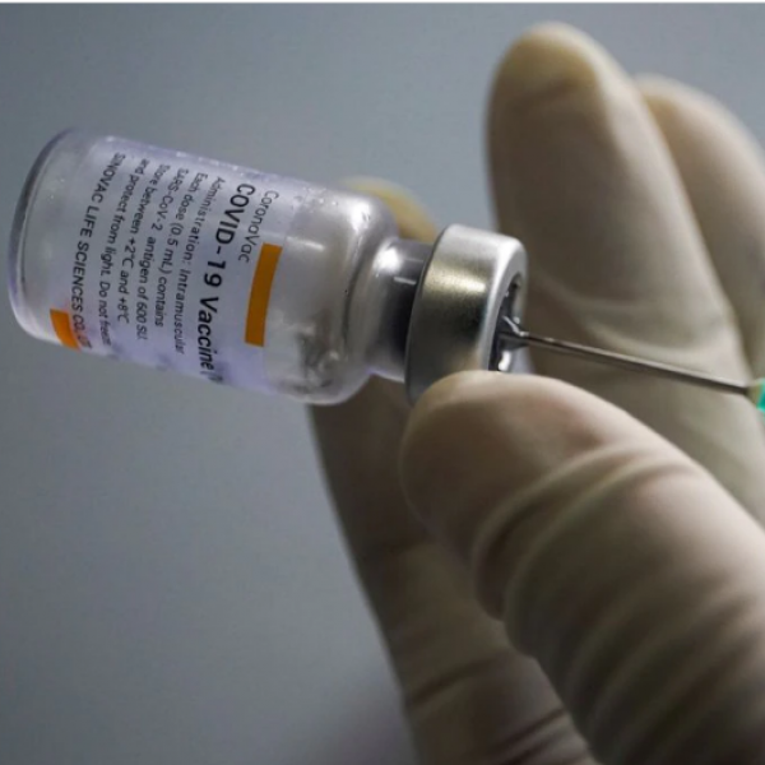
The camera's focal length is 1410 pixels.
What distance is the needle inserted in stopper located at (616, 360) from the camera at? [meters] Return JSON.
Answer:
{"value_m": 0.100}
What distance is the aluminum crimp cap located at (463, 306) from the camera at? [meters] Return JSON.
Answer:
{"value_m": 0.093}
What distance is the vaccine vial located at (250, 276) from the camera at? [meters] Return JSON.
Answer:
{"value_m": 0.092}
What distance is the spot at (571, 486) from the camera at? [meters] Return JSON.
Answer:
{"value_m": 0.091}
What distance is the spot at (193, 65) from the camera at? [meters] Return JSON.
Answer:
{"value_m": 0.119}
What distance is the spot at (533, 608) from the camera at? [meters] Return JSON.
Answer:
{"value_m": 0.093}
